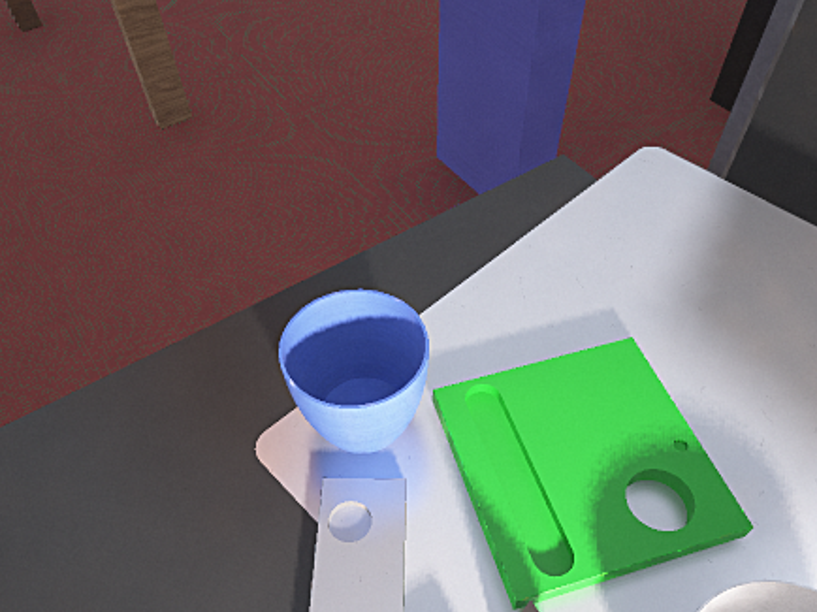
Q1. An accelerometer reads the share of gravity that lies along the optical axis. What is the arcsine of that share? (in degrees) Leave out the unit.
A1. 49

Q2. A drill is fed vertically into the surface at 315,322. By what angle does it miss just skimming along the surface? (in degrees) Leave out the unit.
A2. 3

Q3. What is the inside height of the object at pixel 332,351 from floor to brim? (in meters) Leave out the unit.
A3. 0.071

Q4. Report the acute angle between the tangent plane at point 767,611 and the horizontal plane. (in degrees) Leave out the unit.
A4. 87

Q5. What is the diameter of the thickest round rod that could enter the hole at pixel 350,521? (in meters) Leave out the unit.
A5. 0.025

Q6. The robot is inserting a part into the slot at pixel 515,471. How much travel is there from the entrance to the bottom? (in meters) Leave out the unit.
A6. 0.009

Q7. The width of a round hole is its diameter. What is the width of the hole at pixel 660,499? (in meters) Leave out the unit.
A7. 0.038

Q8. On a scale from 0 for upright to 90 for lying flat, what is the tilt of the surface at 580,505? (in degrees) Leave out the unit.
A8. 90

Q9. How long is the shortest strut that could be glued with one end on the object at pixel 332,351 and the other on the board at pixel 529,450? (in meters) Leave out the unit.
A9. 0.013

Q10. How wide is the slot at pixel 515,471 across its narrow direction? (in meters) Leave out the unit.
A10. 0.023

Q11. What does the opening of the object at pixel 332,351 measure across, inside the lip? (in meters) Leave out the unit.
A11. 0.081

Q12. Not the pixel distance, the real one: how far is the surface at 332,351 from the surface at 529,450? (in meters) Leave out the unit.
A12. 0.139

